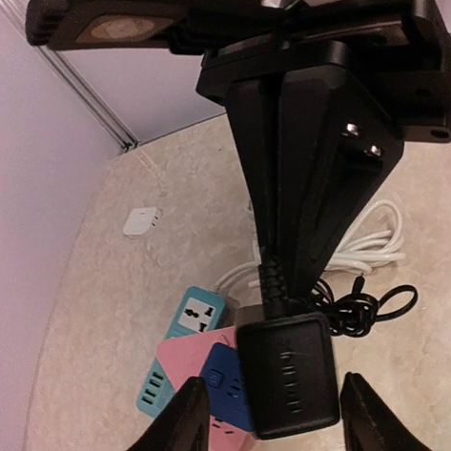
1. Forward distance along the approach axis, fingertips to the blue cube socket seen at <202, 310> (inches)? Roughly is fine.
9 inches
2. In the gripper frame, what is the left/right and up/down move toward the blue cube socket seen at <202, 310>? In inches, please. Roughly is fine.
3 inches to the left, 6 inches down
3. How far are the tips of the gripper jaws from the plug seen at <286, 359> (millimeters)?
11 millimeters
